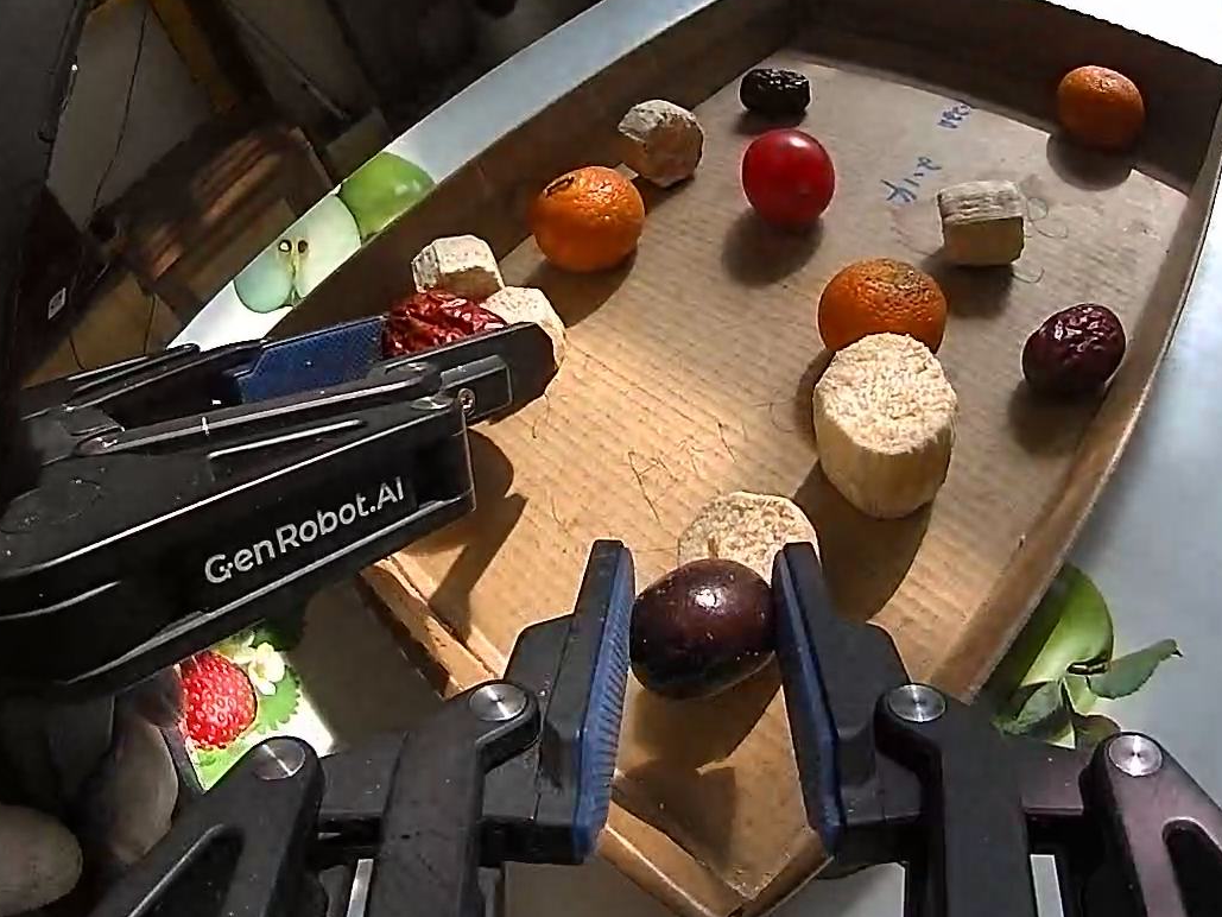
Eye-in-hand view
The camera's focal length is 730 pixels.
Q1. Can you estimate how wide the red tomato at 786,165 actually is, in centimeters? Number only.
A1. 3

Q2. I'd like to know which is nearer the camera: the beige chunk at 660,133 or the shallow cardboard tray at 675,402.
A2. shallow cardboard tray

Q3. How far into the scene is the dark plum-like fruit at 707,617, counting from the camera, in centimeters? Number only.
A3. 11

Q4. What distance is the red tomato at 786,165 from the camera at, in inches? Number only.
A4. 8

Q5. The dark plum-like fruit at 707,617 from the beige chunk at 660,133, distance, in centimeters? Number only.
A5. 18

